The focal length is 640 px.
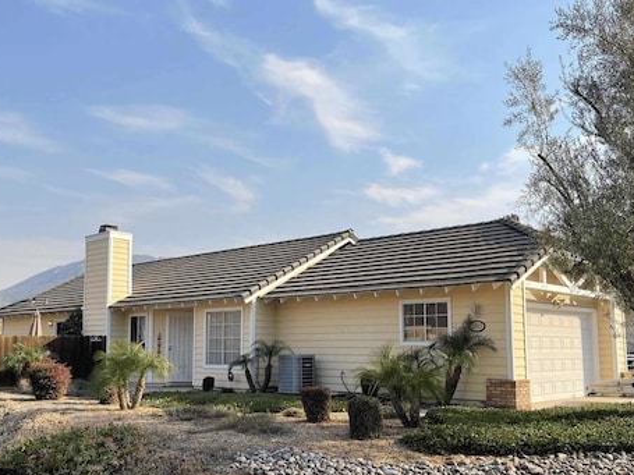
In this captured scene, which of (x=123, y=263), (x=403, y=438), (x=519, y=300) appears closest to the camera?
(x=403, y=438)

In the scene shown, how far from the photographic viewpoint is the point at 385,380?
10804 millimetres

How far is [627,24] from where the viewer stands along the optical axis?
11661 mm

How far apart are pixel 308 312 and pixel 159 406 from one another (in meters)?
5.23

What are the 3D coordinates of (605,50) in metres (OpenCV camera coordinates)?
(5.21, -3.37, 12.02)

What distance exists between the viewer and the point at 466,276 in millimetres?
14473

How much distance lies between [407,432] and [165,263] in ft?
59.7

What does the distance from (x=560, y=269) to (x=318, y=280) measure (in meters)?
7.07

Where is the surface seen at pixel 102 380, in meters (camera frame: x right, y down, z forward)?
(-4.60, 3.07, 13.44)

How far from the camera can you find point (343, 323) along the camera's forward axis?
17046 millimetres

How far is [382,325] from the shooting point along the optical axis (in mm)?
16212

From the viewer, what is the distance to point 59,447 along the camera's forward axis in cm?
800

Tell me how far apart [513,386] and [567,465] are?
5.42m

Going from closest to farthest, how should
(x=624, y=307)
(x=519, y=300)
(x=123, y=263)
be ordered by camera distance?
1. (x=624, y=307)
2. (x=519, y=300)
3. (x=123, y=263)

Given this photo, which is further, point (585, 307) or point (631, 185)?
point (585, 307)

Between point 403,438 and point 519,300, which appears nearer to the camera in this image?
point 403,438

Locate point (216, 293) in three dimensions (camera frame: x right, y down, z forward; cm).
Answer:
(-298, 166, 1888)

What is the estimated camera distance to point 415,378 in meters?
10.7

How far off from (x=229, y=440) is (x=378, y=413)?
231cm

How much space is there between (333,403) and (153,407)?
4.01 meters

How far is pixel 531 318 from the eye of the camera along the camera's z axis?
1573cm

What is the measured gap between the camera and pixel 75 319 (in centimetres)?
2424
